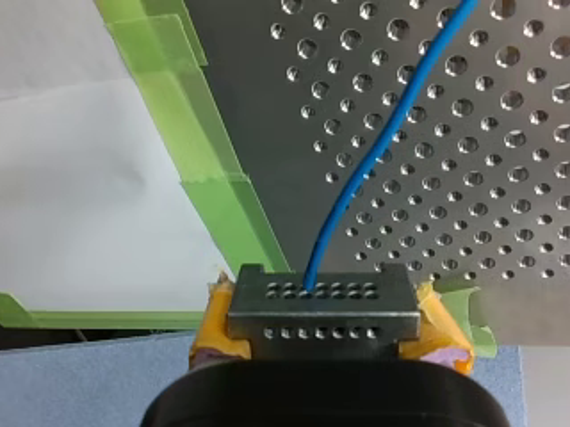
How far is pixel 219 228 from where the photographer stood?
341 millimetres

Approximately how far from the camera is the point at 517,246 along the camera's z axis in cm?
28.2

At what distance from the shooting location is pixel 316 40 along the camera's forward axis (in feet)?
0.769

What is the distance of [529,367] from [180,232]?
11.98 inches

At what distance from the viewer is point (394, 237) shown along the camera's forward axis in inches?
11.94

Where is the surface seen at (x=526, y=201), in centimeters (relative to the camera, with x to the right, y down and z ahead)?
(12.0, -0.6, 26.2)

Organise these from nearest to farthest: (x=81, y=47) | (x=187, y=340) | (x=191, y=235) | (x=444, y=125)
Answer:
(x=444, y=125)
(x=81, y=47)
(x=191, y=235)
(x=187, y=340)

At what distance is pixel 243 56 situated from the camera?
250mm

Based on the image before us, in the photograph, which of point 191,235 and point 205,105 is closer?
point 205,105

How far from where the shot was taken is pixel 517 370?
1.309ft

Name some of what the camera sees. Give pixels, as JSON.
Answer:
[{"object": "cable", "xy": [378, 150]}]

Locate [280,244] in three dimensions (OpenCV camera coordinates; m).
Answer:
(-0.003, 0.020, 0.335)

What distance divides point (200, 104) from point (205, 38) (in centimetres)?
3.7

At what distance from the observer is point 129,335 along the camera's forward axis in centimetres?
48.7

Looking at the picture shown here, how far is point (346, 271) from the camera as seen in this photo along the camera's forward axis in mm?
335

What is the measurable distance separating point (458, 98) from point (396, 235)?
0.307ft

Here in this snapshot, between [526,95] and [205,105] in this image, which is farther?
[205,105]
